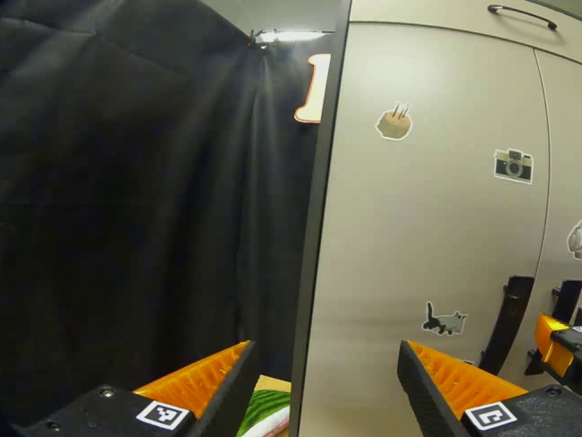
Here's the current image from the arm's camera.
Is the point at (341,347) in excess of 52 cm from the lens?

no

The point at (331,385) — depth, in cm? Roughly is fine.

around 30 cm

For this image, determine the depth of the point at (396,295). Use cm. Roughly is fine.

around 27 cm

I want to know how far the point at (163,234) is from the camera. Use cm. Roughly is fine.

around 65 cm

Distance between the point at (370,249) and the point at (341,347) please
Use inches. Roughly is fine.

around 5 in

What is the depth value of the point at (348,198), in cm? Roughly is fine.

around 28 cm

